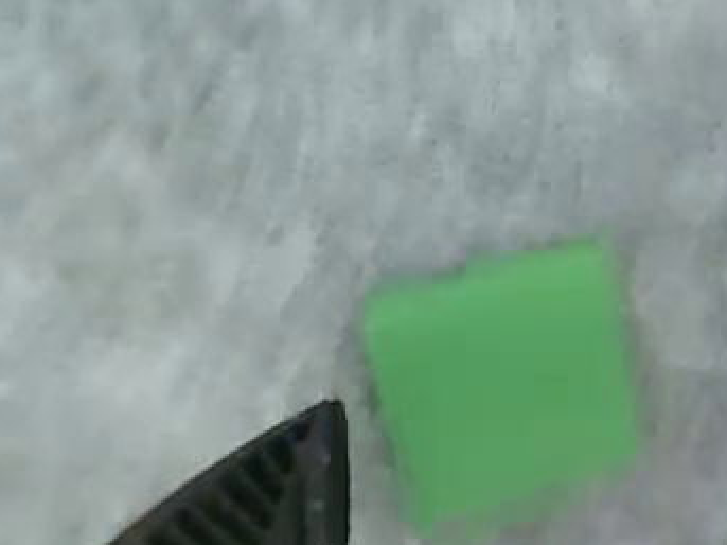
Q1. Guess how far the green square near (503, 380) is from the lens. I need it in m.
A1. About 0.141 meters from the camera.

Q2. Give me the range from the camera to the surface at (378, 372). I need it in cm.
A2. It's roughly 13.8 centimeters from the lens.

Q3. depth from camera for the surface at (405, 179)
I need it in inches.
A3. Around 5.6 inches.

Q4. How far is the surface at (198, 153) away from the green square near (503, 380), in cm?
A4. approx 5.5 centimeters

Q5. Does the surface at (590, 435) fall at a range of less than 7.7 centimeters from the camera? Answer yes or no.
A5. no

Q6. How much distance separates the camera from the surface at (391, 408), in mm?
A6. About 139 millimeters.

